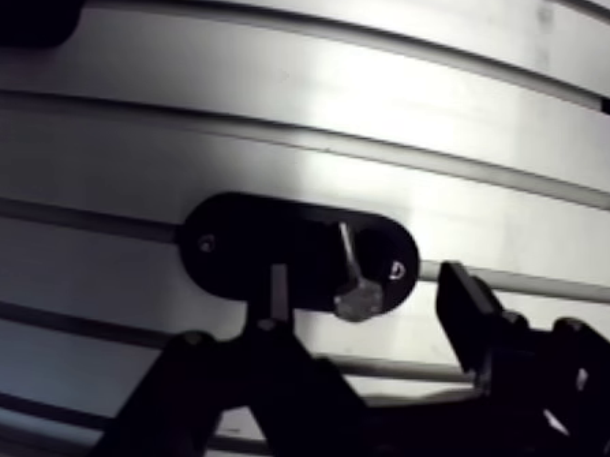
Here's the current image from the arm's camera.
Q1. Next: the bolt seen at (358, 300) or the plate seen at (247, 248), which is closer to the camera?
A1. the bolt

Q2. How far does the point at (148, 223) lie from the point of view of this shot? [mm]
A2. approximately 225 mm

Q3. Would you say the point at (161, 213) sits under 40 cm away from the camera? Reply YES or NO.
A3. YES

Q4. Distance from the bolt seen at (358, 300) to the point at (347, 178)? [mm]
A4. approximately 67 mm

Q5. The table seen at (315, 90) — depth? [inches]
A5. approximately 8.7 in

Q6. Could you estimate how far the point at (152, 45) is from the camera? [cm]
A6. approximately 21.0 cm

